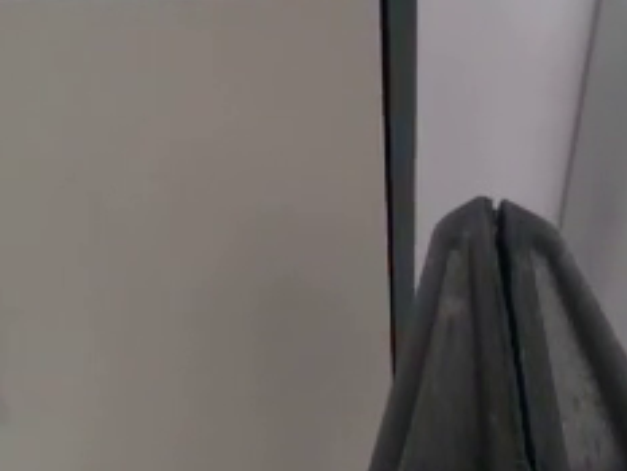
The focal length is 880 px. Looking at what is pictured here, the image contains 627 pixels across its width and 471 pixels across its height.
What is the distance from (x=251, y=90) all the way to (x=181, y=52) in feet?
0.10

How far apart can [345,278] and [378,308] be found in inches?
1.11

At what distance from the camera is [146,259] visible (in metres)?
0.43

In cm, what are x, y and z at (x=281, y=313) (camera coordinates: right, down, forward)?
(-1.6, 4.0, 45.5)

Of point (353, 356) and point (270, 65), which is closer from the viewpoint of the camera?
point (270, 65)

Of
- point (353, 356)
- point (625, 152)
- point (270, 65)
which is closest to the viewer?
point (270, 65)

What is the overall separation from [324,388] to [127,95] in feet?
0.71

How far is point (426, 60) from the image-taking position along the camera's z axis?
73.9 cm

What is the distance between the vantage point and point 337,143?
0.37 meters

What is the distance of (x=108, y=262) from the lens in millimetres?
431

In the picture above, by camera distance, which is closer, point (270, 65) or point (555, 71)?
point (270, 65)

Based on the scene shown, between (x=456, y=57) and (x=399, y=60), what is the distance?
1.314 ft

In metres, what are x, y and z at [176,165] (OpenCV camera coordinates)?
(-0.057, -0.029, 0.384)

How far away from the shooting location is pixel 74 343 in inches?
18.80

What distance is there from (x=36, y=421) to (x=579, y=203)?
0.49 metres

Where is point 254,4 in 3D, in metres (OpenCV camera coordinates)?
(-0.021, -0.083, 0.328)

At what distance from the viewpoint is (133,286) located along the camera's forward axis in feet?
1.45

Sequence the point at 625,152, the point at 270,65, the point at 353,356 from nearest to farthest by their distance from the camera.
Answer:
the point at 270,65 < the point at 353,356 < the point at 625,152

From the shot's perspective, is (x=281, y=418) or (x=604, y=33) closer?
(x=281, y=418)

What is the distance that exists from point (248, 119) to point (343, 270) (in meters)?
0.10

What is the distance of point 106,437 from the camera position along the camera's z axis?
1.794ft

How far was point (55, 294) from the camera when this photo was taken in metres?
0.45

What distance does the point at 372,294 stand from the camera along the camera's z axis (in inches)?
17.37
